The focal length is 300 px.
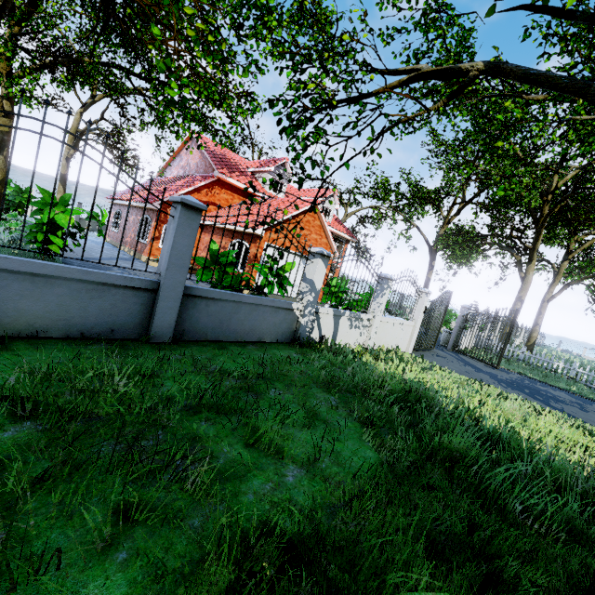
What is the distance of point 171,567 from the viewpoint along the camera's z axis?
1.58 meters

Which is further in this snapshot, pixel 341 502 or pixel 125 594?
pixel 341 502

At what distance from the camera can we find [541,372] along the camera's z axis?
1738 centimetres

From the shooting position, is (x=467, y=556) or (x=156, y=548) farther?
(x=467, y=556)

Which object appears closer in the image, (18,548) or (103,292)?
(18,548)

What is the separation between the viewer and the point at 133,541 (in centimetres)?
165

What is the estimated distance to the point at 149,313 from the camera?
15.2 feet

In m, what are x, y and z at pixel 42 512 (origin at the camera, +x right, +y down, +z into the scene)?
(-1.43, 1.21, 1.67)

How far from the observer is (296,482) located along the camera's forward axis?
8.09ft

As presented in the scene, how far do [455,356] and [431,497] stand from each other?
13.4m

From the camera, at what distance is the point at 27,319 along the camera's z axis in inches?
143

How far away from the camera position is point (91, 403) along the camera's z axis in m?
2.75

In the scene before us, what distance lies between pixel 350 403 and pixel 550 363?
19205 millimetres

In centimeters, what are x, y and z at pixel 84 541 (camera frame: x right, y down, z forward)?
(-113, 130, 158)

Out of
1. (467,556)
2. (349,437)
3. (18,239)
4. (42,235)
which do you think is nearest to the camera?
(467,556)

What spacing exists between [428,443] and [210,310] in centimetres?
391

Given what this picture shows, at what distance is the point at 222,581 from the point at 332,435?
2.07 m

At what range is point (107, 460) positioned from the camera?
7.05ft

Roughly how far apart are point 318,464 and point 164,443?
4.53ft

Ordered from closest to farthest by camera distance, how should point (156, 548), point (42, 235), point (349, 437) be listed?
1. point (156, 548)
2. point (349, 437)
3. point (42, 235)

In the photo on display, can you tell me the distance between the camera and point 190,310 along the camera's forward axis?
508 cm

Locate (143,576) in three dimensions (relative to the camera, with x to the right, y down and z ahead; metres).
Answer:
(-0.77, 1.41, 1.50)

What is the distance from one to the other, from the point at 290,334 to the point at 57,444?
5.06 metres
